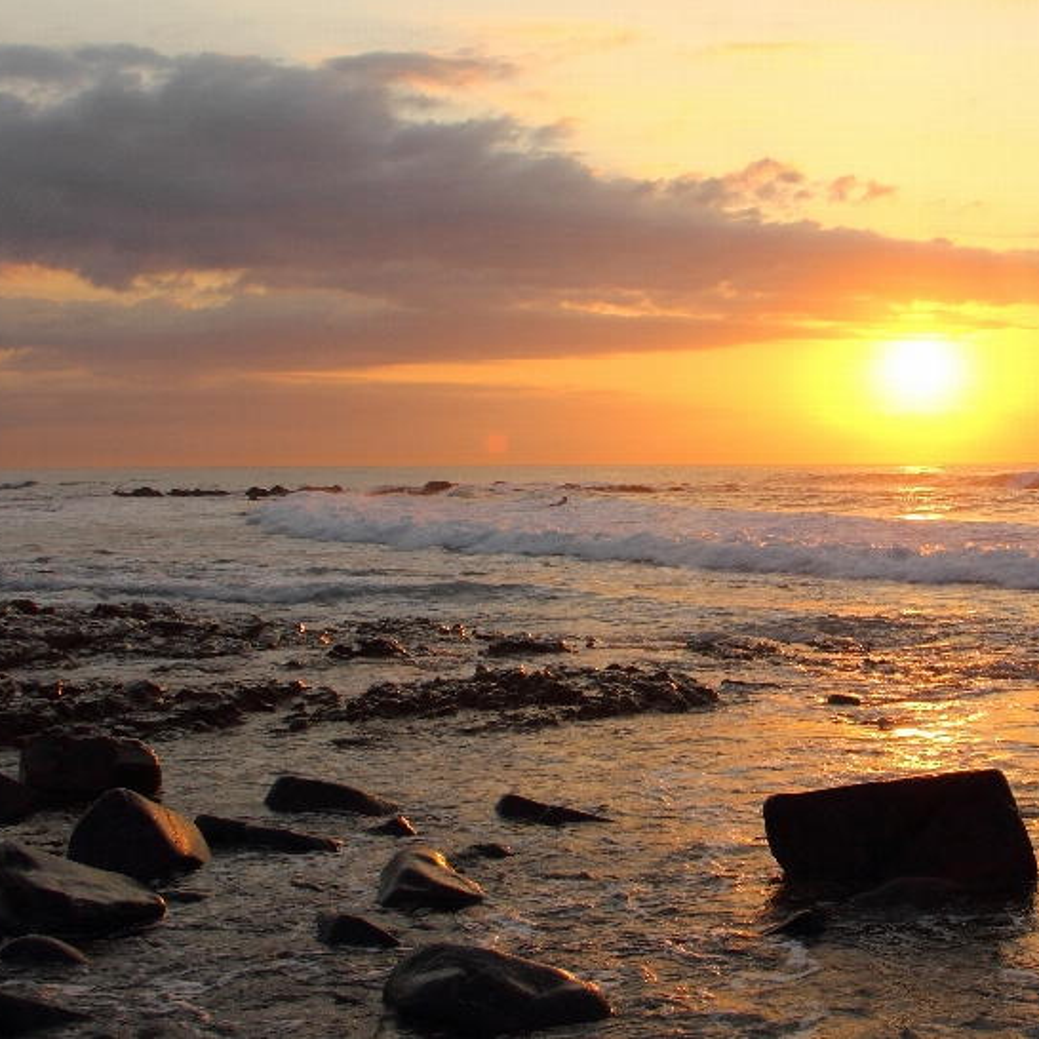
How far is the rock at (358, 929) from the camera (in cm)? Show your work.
Edge pixels: (316, 934), (399, 939)
True size ≈ 29.5 cm
Apparent size = √((399 − 316)² + (939 − 934)²) = 83 px
Focal length ≈ 1260 px
Distance from the camera = focal length × true size / apparent size = 1260 × 29.5 / 83 = 447.8 cm
